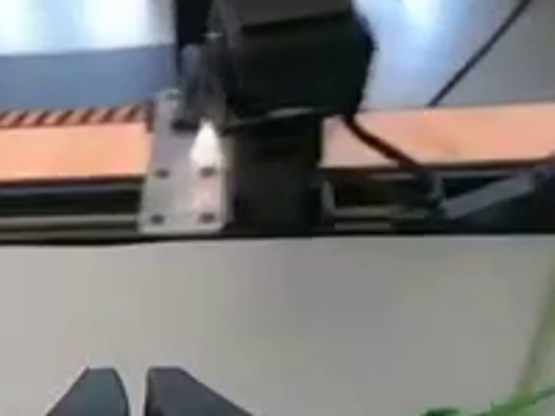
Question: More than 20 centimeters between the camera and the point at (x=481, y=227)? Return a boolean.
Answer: True

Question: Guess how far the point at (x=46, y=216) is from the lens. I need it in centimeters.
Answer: 57 centimeters

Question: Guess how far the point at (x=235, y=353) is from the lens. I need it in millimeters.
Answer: 471 millimeters

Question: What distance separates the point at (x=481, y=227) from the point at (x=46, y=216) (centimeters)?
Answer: 26 centimeters

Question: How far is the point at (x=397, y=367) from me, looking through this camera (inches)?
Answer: 18 inches

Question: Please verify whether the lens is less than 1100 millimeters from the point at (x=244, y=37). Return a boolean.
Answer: True

